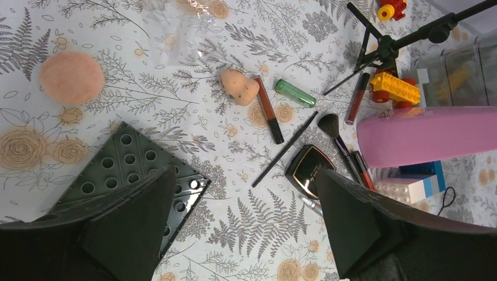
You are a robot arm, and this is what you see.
- Taking error as where the robot ended minus where it should be, in image x increasing rightward: if it should be at the round sponge at x=71, y=73 but ended at the green tube at x=283, y=87, is the error negative or positive?
A. positive B. negative
- A
- A pointer held at the green tube at x=283, y=87 should indicate the round sponge at x=71, y=73. Which way in the image does it aim horizontally, right or left?
A. right B. left
- B
- Consider two claims. First: the round sponge at x=71, y=73 is farther from the lens than the black-handled brush at x=328, y=125. Second: the black-handled brush at x=328, y=125 is farther from the lens than the round sponge at x=71, y=73. Which one is wrong, the second claim or the first claim?
A. the first claim B. the second claim
- A
- If an editor dragged the two together until they overlapped, respecting occlusion by depth, which of the black-handled brush at x=328, y=125 or the round sponge at x=71, y=73 would stay fully visible?
A. the round sponge B. the black-handled brush
- A
